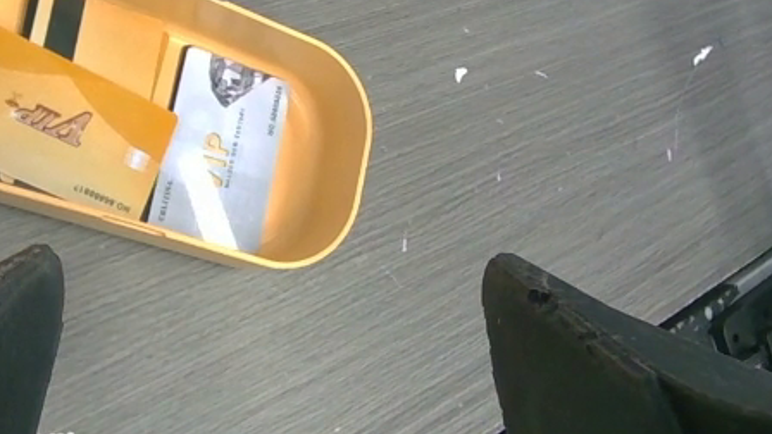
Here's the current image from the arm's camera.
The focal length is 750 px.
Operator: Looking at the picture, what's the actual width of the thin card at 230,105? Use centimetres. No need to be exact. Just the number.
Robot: 5
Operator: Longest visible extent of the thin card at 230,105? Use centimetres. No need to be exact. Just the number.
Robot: 8
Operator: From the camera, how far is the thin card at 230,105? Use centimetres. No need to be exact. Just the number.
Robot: 34
